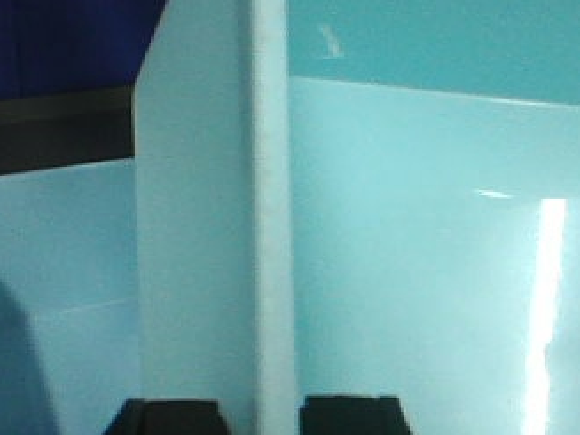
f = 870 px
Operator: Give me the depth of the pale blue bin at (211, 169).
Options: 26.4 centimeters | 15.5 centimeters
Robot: 15.5 centimeters
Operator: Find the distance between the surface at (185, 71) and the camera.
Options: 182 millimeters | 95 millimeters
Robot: 182 millimeters
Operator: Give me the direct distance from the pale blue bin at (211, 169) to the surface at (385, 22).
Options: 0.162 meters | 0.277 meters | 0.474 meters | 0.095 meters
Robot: 0.095 meters
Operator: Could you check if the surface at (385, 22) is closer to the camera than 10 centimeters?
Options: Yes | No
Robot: No
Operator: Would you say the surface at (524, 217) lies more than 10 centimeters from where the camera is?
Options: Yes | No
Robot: Yes
